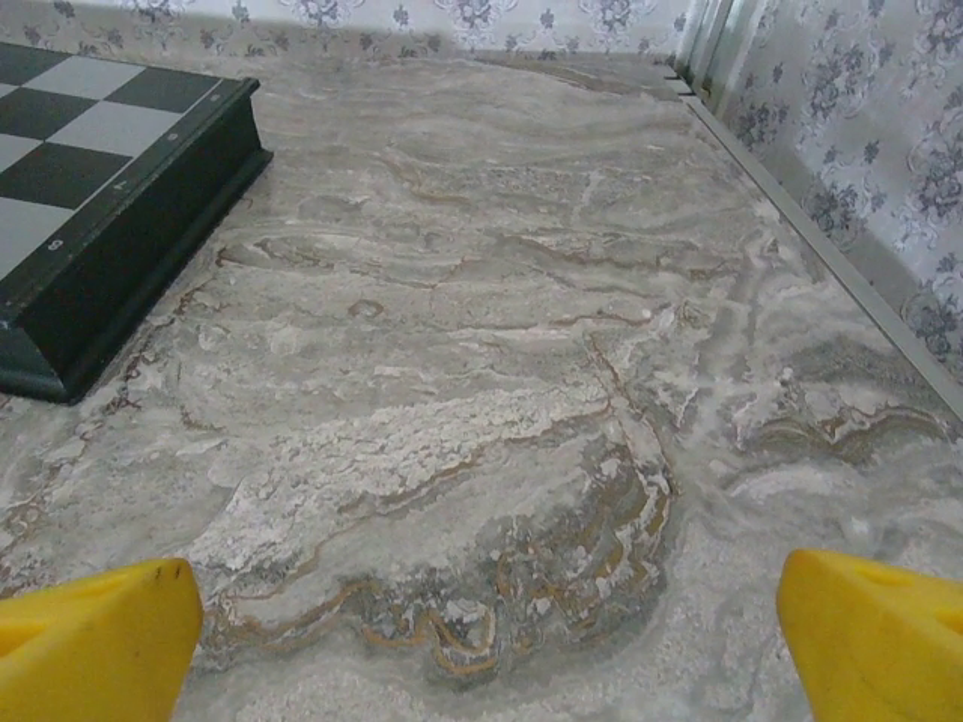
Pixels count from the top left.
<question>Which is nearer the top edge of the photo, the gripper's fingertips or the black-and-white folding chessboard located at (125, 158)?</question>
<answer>the black-and-white folding chessboard located at (125, 158)</answer>
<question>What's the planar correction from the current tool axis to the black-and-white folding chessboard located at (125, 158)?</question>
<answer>14.8 cm left, 4.5 cm up</answer>
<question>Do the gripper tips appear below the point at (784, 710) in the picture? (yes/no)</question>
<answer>no</answer>
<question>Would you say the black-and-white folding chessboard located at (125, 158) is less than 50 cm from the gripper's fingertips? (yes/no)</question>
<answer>yes</answer>
